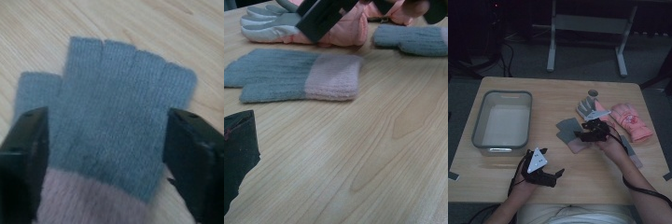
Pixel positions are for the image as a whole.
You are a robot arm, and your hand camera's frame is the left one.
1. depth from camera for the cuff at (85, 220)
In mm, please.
The camera is 130 mm from the cuff at (85, 220).
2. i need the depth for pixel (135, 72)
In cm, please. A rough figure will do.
18 cm.
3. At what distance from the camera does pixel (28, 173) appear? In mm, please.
It's roughly 70 mm from the lens.
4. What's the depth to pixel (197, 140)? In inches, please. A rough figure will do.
Close to 3 in.
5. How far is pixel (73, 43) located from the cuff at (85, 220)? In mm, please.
They're about 125 mm apart.
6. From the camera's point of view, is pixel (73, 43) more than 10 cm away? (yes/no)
yes
